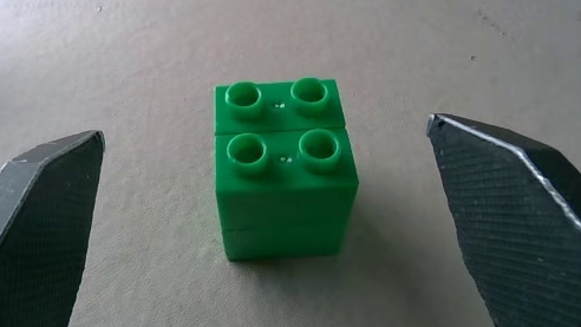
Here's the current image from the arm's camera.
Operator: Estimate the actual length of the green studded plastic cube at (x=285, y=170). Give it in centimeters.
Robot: 5cm
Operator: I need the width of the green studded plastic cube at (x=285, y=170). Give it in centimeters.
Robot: 3cm
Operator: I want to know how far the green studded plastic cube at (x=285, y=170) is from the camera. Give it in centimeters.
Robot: 11cm
